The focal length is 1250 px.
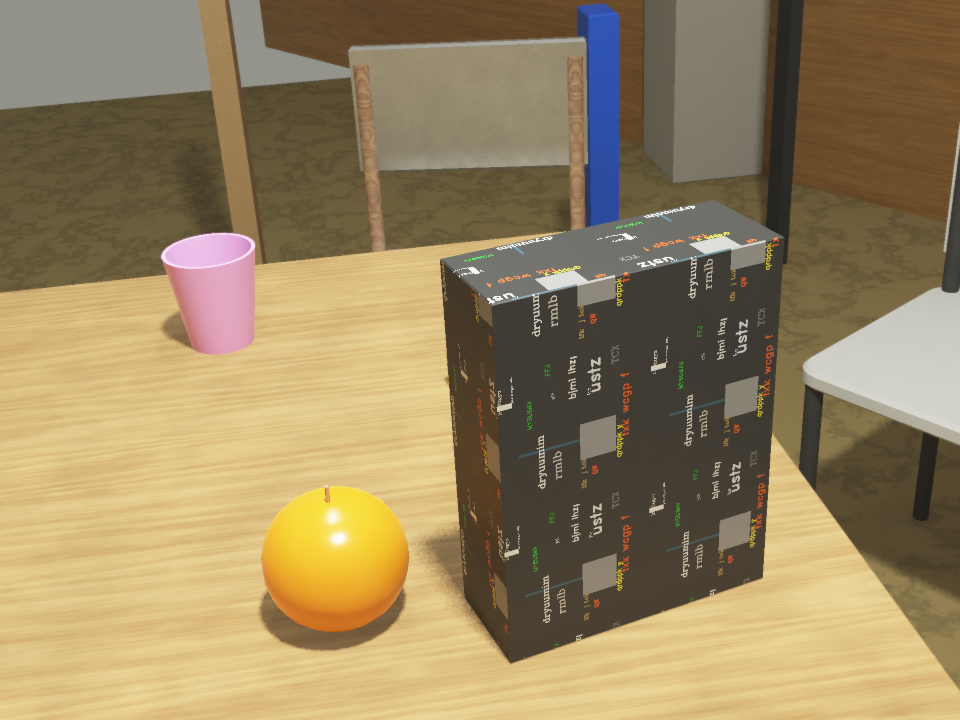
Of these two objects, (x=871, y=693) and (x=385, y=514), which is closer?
(x=871, y=693)

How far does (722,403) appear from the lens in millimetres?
660

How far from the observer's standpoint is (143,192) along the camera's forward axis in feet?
13.729

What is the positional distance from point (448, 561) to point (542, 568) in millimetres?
118

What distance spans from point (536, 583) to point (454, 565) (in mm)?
108

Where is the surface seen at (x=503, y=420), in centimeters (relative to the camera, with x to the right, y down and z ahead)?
(1.1, 2.9, 60.7)

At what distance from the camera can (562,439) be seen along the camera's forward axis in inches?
24.66

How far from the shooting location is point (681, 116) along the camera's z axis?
388.4 centimetres

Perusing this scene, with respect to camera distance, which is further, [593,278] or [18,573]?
[18,573]

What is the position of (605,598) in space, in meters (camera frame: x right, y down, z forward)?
(0.069, 0.131, 0.684)

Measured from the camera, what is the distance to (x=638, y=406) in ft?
2.092

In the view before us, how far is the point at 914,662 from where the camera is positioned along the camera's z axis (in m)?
0.660

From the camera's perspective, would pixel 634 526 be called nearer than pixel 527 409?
No

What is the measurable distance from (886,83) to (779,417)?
4.570 ft

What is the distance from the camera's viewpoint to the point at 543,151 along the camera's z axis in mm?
2270

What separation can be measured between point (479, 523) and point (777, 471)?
256 mm

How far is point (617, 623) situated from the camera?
69.6 cm
